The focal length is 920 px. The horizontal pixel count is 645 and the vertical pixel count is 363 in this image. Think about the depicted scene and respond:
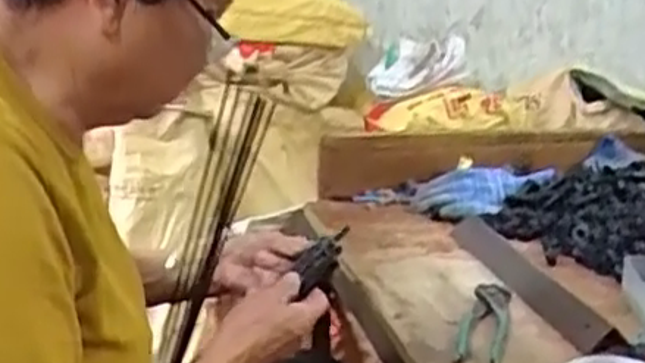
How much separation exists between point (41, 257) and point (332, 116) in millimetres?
1769

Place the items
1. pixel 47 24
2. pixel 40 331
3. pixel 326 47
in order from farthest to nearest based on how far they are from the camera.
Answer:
pixel 326 47 → pixel 47 24 → pixel 40 331

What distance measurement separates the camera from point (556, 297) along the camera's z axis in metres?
0.860

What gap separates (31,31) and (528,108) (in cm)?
179.3

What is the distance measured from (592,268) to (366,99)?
56.42 inches

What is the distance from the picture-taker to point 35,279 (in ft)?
1.933

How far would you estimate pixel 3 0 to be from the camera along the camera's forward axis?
2.181 ft

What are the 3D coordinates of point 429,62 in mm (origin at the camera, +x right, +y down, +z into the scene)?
(270, -299, 2348)

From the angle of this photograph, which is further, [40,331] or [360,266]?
[360,266]

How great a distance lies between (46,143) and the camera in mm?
654

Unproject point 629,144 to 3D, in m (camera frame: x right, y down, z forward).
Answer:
(0.399, -0.047, 1.208)

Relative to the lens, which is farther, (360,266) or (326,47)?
(326,47)

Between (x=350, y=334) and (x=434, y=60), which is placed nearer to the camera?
(x=350, y=334)

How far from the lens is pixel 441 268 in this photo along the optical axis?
0.980 metres

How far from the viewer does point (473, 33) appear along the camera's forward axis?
8.850ft

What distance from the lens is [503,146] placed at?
1.193m

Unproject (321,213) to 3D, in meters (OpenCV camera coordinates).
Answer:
(-0.002, 0.041, 1.162)

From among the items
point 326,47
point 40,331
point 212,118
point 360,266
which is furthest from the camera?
point 326,47

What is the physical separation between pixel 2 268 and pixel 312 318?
322 millimetres

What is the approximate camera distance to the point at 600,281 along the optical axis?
941 millimetres

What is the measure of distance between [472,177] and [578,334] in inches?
15.27

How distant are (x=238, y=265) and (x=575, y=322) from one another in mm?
332

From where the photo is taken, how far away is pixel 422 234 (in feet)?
3.465
